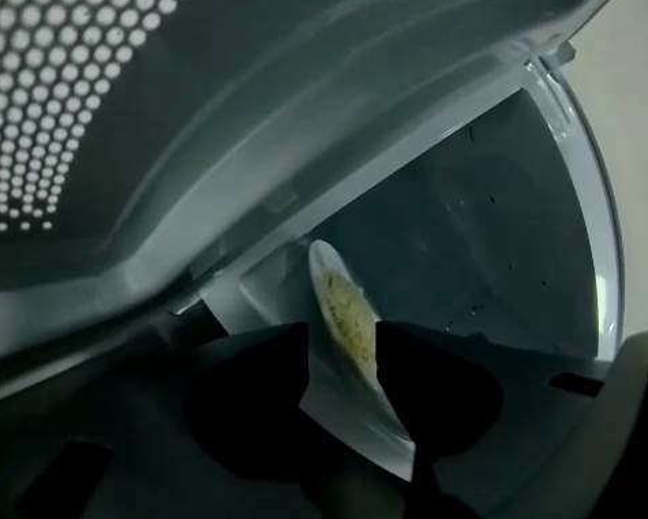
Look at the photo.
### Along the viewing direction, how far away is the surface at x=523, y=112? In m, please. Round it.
I'd say 0.06 metres.

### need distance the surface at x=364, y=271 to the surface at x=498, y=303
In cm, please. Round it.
Around 23 centimetres.

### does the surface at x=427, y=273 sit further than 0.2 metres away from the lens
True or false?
true

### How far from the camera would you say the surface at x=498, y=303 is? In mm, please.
Close to 264 millimetres.

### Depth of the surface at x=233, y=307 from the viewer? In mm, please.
101 millimetres, roughly.

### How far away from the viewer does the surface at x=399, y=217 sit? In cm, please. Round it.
Looks like 31 centimetres.

